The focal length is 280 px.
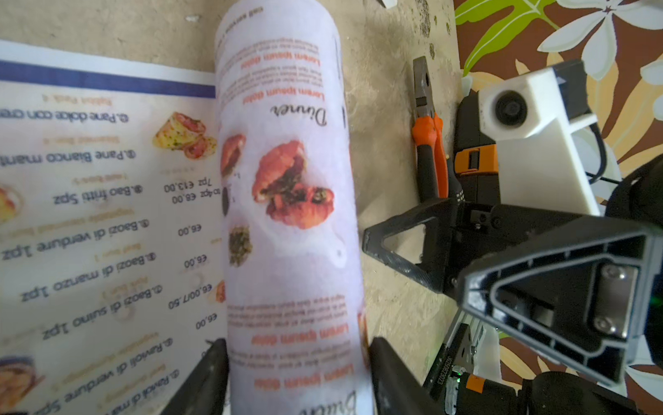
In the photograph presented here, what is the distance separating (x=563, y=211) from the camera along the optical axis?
165mm

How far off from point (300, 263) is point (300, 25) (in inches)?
2.97

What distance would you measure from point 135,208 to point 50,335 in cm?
4.2

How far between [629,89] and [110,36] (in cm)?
60.1

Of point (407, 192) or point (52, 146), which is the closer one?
point (52, 146)

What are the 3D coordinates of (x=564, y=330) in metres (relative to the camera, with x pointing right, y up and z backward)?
(0.107, -0.053, -0.143)

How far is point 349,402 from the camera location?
0.08m

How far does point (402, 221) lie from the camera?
0.20m

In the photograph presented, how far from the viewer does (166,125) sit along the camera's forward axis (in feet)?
0.34

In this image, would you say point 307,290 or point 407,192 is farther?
point 407,192

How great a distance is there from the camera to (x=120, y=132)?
9.0cm

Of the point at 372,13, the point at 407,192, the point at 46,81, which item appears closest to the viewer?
the point at 46,81

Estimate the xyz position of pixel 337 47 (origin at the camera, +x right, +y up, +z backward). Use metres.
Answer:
(0.002, 0.059, -0.107)

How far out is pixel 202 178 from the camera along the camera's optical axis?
0.11m

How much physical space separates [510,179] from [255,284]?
7.35 inches

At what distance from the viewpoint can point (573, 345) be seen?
0.429ft

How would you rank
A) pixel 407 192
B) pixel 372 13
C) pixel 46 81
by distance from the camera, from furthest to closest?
pixel 407 192, pixel 372 13, pixel 46 81

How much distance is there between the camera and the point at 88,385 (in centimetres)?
8.3

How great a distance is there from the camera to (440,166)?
12.64 inches

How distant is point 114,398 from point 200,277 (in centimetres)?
4.5

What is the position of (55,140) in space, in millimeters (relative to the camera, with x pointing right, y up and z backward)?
(-85, 19, -76)

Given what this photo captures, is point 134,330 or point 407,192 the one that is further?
point 407,192

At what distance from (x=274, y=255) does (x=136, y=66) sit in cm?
8.5
